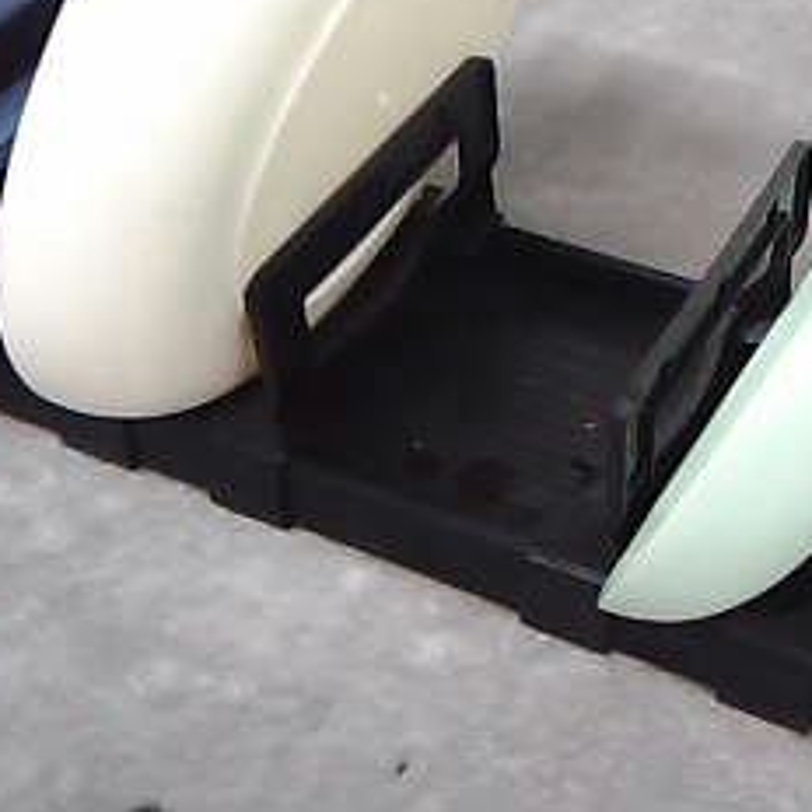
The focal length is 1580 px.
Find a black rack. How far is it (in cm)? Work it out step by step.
Location: (481, 425)
Edge pixels: (305, 527), (487, 64)
Apparent span = √((487 - 305)² + (527 - 64)²) = 497 px
True span ≈ 12.9 cm
Distance = focal length × true span / apparent span = 1580 × 12.9 / 497 = 41.0 cm
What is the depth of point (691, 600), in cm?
28.5
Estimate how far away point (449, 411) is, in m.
0.42
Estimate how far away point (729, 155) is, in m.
0.50
